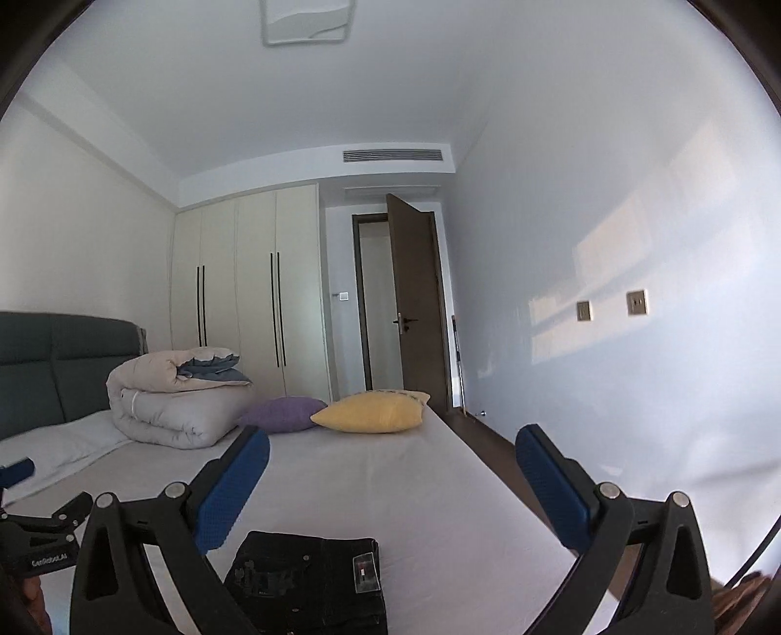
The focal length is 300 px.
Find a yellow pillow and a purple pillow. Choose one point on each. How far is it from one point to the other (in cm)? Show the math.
Yellow pillow: at (375, 411), depth ≈ 111.5 cm
Purple pillow: at (286, 413), depth ≈ 122.4 cm
Gap in the image plane ≈ 40.1 cm
Depth gap = 122.4 - 111.5 = 10.9 cm
Total distance = √(gap in the image plane² + depth gap²) = √(40.1² + 10.9²) = 41.6 cm
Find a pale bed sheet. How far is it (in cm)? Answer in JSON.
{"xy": [467, 563], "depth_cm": 38.2}
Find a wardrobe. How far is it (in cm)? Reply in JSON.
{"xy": [248, 263], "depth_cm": 264.6}
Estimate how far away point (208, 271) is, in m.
2.595
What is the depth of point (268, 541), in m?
0.419
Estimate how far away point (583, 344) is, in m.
1.213
